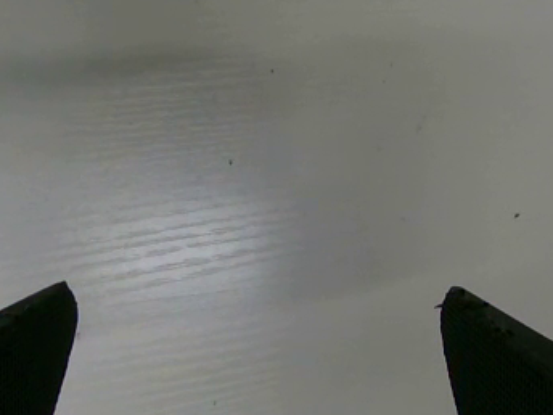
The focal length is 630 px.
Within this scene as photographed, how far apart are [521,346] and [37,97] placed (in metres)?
0.15

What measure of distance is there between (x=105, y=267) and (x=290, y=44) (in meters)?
0.10

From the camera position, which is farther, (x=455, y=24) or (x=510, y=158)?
(x=510, y=158)

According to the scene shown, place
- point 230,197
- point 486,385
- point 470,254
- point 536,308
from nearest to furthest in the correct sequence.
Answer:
point 486,385 < point 230,197 < point 470,254 < point 536,308

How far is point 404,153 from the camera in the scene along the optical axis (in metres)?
0.25

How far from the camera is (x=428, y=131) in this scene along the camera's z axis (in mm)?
251

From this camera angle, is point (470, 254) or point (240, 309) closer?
point (240, 309)

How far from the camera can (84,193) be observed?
0.666 feet

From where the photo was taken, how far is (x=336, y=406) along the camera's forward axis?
28.2 cm

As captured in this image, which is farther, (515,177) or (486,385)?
(515,177)

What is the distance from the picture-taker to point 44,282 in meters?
0.21

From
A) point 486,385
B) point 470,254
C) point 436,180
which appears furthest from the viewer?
point 470,254

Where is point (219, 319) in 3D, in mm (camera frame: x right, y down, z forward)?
(-22, 43, 240)

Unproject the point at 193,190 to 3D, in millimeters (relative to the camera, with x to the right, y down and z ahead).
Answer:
(-28, -6, 218)

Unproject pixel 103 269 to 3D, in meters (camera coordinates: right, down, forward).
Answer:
(-0.059, 0.021, 0.214)

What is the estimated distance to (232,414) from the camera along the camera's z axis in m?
0.26

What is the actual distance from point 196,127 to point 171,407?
4.38 inches

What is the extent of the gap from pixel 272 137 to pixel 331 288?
71 millimetres

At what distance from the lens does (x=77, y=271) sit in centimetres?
21.1

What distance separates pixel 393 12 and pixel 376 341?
0.14 m

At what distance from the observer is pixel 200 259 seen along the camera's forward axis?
0.23 meters

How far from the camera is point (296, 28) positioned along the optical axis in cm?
21.3

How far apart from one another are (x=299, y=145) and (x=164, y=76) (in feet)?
0.18
